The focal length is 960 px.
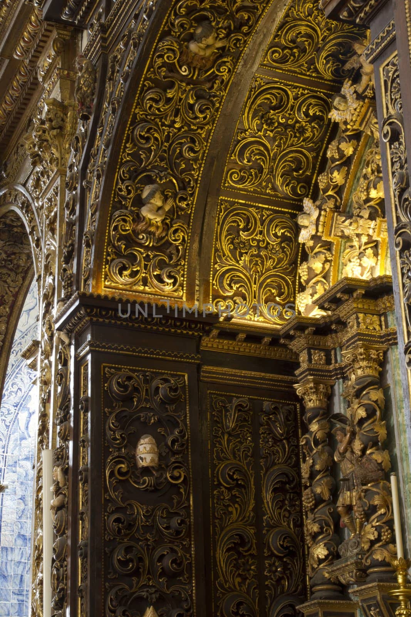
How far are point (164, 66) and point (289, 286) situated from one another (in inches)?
71.9

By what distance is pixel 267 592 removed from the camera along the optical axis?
248 inches

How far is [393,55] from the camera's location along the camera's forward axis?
3.41 m

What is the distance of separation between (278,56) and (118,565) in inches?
137

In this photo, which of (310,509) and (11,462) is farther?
(11,462)

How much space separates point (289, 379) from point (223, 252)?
3.36ft

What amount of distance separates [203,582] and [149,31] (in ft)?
11.6

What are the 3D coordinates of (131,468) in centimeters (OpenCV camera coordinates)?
(-46, 100, 604)

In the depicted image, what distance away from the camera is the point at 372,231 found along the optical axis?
6.36 m

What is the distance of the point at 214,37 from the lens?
6.29m

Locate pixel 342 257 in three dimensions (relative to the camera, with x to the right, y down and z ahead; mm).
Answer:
(949, -357, 6680)

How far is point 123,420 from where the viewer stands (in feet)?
20.2

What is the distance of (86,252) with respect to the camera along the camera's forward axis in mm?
6562

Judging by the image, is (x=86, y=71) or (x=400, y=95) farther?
(x=86, y=71)

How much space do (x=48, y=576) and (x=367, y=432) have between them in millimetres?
2148

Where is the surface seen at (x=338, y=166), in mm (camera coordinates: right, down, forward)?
(926, -992, 6730)

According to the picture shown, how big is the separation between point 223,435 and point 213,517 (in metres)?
0.57

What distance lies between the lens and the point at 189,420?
631 cm

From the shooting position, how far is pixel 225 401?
21.9 feet

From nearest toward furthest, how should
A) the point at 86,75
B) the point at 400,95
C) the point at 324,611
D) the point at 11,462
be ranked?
1. the point at 400,95
2. the point at 324,611
3. the point at 86,75
4. the point at 11,462

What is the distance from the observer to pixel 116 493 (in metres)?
5.94

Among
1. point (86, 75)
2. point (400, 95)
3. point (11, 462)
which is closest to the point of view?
point (400, 95)
